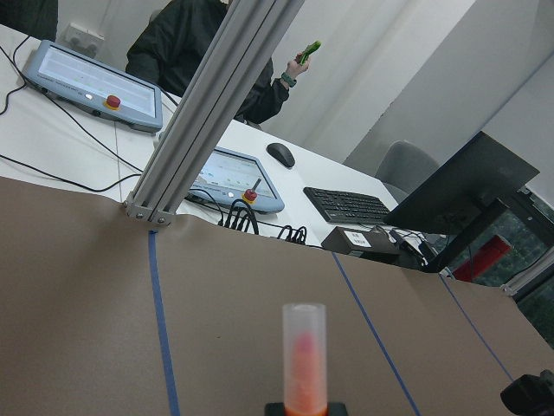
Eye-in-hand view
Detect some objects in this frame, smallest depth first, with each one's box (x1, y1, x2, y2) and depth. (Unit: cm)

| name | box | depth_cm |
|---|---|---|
| red cylinder | [105, 95, 121, 110] | 90.8 |
| red cylinder | [242, 189, 257, 205] | 93.8 |
| black computer monitor | [384, 132, 539, 235] | 104.8 |
| black box | [321, 226, 400, 263] | 108.9 |
| black keyboard | [304, 187, 390, 224] | 126.1 |
| red cylinder | [453, 235, 512, 282] | 128.2 |
| black computer mouse | [267, 143, 295, 168] | 131.7 |
| white power socket | [65, 23, 104, 57] | 215.3 |
| gray chair | [375, 141, 439, 203] | 222.3 |

